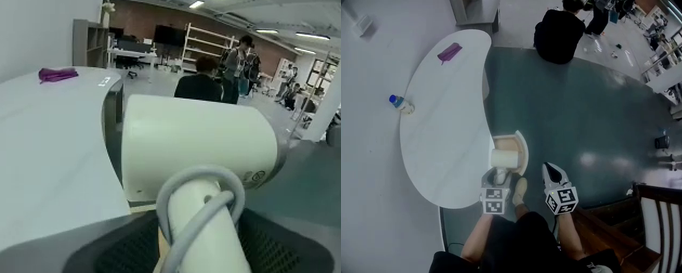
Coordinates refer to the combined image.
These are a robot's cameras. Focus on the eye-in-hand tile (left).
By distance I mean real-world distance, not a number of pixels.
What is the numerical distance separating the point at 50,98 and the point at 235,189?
0.599 meters

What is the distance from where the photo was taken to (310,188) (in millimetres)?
1364

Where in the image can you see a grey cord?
[177, 232]

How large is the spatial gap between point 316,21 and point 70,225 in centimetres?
542.5

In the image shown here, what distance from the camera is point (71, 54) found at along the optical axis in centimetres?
130.0

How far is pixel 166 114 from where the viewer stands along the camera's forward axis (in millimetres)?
86

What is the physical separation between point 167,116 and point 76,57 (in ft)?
5.481

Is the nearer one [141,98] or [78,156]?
[141,98]

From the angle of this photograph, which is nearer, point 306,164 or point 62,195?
point 62,195

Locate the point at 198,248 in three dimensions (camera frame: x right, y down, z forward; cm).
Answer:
(1.1, 4.7, 6.1)

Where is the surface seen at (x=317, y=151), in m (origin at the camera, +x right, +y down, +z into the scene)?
(2.461, 0.268, 2.101)

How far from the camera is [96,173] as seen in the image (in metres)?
0.269

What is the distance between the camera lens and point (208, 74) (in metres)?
1.590

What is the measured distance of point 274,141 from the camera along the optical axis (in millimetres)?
90

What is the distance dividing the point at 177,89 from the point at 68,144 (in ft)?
4.890

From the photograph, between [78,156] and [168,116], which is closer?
[168,116]

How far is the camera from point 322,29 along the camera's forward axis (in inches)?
109.52

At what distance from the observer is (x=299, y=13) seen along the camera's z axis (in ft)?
8.924
